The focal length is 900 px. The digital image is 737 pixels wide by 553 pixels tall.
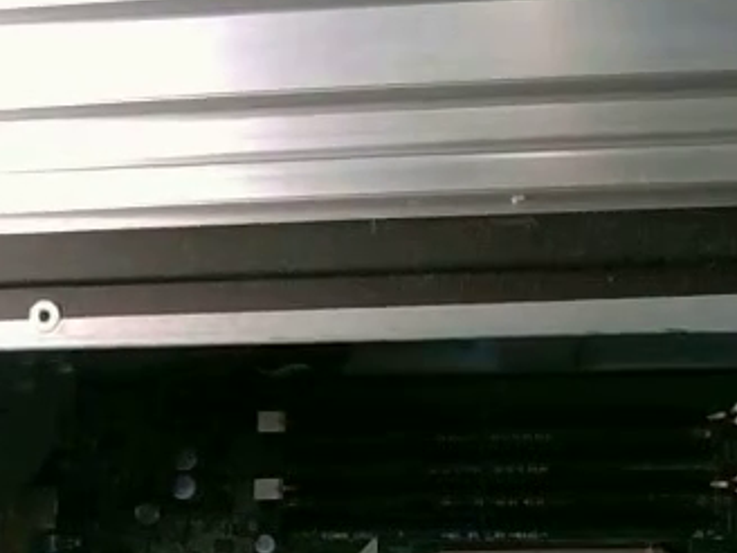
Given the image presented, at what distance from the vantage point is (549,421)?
0.270m

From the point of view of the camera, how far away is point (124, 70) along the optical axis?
0.349 metres

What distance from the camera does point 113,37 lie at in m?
0.353

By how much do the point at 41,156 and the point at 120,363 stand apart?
0.121 metres

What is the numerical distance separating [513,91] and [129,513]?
19.4cm

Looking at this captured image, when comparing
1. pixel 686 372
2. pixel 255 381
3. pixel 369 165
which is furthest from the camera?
pixel 369 165

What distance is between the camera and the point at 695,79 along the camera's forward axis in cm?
30.9

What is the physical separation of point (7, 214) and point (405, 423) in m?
0.173

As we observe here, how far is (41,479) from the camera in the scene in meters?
0.279

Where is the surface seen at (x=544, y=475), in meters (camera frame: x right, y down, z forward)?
(0.054, 0.061, 0.267)

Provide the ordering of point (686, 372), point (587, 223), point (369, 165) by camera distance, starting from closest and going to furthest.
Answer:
point (587, 223) < point (686, 372) < point (369, 165)

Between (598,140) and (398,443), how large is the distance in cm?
12.7

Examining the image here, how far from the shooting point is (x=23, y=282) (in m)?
0.147

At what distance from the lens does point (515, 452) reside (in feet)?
0.885

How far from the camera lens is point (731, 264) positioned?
5.02 inches

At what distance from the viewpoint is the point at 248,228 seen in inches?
5.57

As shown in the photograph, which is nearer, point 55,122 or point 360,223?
point 360,223

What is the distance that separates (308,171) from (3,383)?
0.137 meters

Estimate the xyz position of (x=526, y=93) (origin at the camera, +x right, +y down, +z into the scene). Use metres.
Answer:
(0.056, -0.064, 0.319)

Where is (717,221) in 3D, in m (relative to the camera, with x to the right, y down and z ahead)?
(0.051, -0.008, 0.128)

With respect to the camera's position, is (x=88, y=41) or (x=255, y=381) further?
(x=88, y=41)

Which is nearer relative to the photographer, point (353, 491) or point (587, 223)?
point (587, 223)

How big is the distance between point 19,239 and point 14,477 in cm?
12.1
